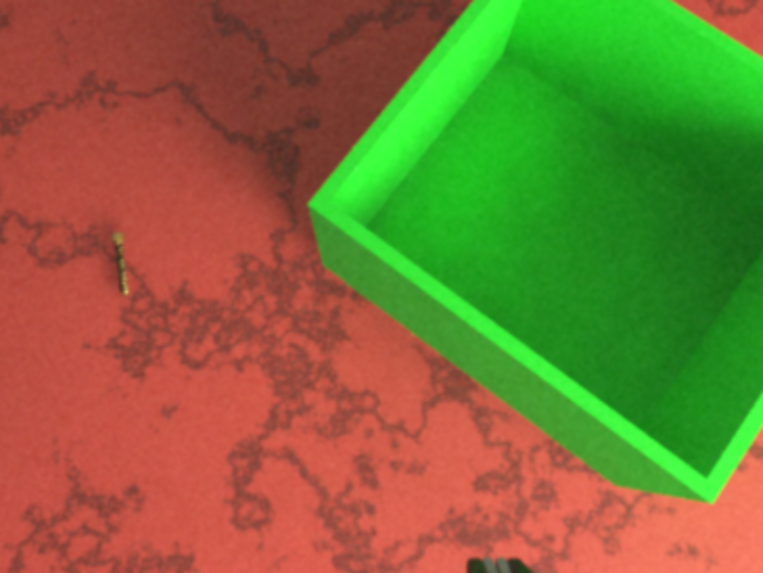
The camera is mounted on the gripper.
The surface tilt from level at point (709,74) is 90 degrees.
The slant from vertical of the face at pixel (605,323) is 90 degrees.
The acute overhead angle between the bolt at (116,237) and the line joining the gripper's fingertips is 79 degrees.
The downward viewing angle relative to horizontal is 79 degrees.
